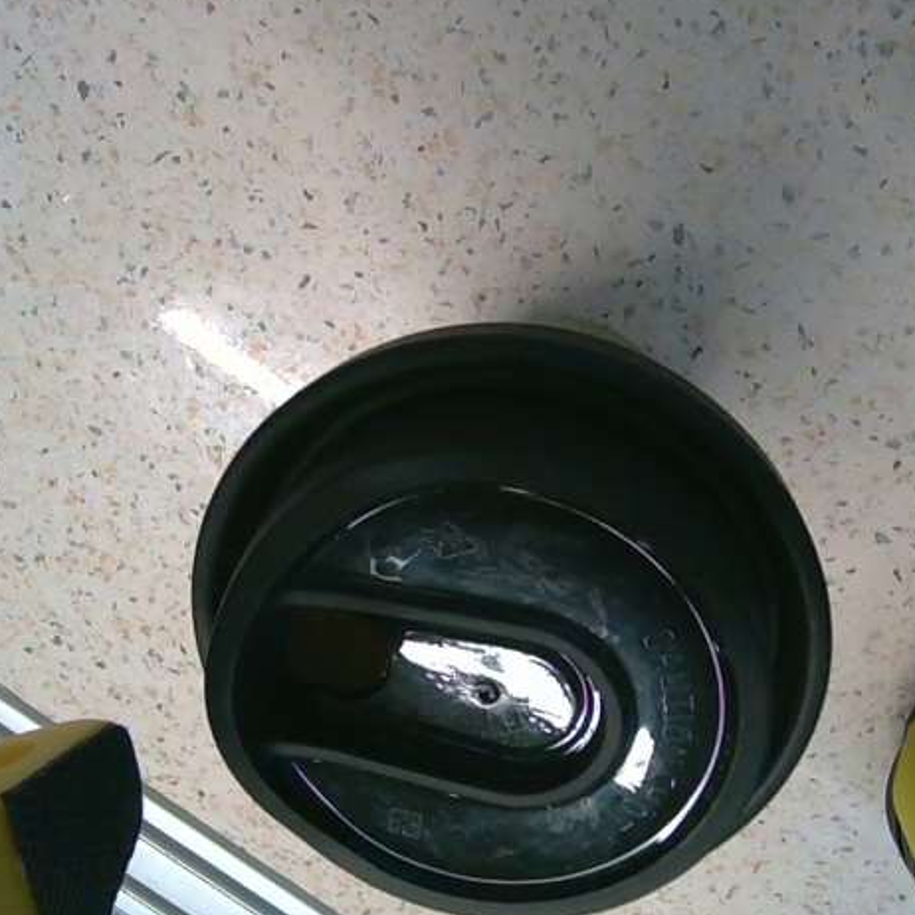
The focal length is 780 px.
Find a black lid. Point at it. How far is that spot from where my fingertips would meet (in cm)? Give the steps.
Where the fingertips would meet: at (511, 757), depth ~ 9.3 cm
Black lid: at (494, 630), depth ~ 9.2 cm
Ahead = object depth - fingertip depth = 9.2 - 9.3 = -0.1 cm
Right of the fingertips ~ -0.2 cm
Down from the fingertips ~ -1.5 cm
Distance = sqrt(ahead**2 + right**2 + down**2) = sqrt((-0.1)**2 + (-0.2)**2 + (-1.5)**2) = 1.5 cm
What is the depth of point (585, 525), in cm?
8.7
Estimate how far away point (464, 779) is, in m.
0.101
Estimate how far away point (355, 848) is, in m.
0.107
